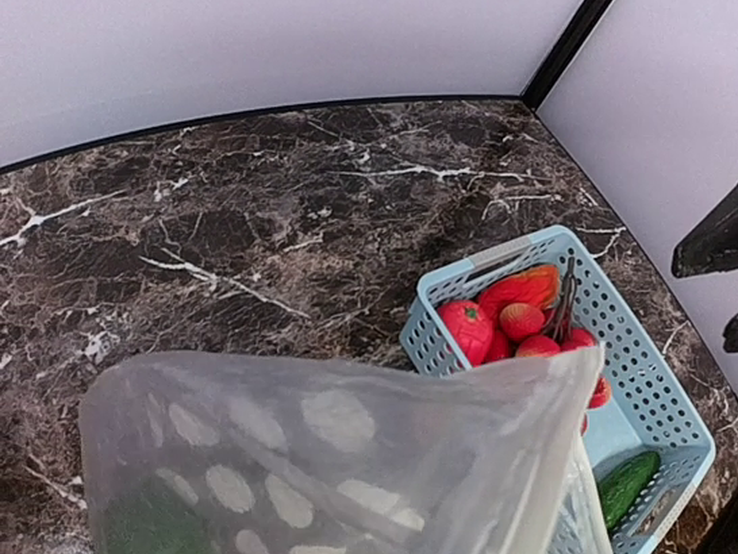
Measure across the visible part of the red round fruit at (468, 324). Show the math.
Actual size: about 5.0 cm
Opposite edges: (453, 301), (486, 351)
Size in the image = sqrt((486 - 453)^2 + (351 - 301)^2) = 60 px
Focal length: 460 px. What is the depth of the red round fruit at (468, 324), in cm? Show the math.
Depth = focal length * actual size / size in the image = 460 * 5.0 / 60 = 38.3 cm
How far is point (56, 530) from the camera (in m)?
0.239
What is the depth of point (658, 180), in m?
0.673
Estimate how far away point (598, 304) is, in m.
0.464
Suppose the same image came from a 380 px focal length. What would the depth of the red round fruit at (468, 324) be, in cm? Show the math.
Depth = focal length * actual size / size in the image = 380 * 5.0 / 60 = 31.7 cm
